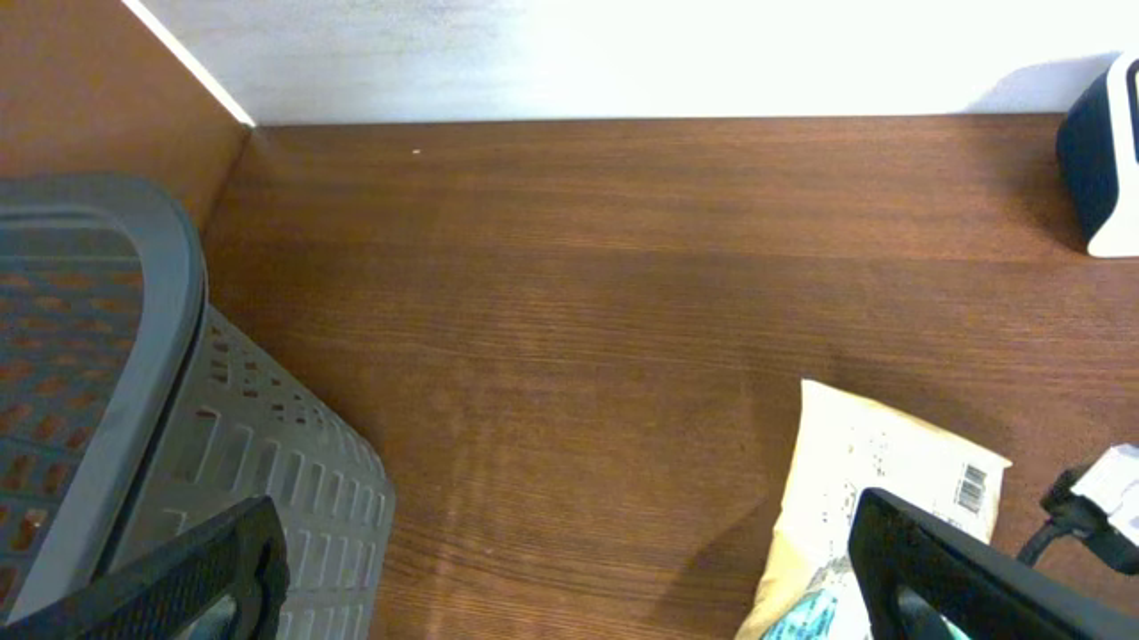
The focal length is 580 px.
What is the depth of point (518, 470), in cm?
43.4
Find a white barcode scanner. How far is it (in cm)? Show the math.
Pixel: (1097, 141)
Opposite edges: (1098, 79), (1098, 256)
Apparent span = 256 - 79 = 177 px
Physical span ≈ 13.1 cm
Depth = focal length · physical span / apparent span = 580 · 13.1 / 177 = 42.9 cm
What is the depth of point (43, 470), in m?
0.373
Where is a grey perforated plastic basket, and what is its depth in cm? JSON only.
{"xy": [171, 429], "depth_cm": 18.2}
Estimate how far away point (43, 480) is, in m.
0.375
